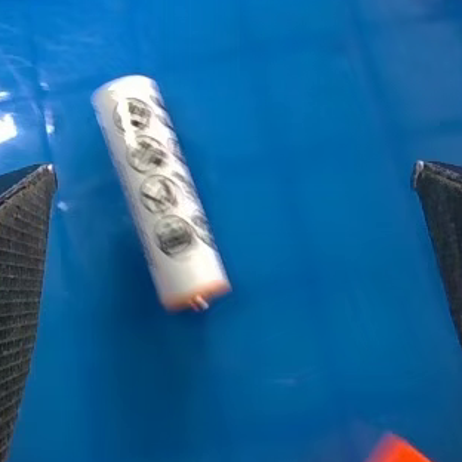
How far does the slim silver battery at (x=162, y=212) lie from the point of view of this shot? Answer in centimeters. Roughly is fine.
It's roughly 12cm from the lens.
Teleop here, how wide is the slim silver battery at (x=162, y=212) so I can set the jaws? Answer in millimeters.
Something like 14mm.
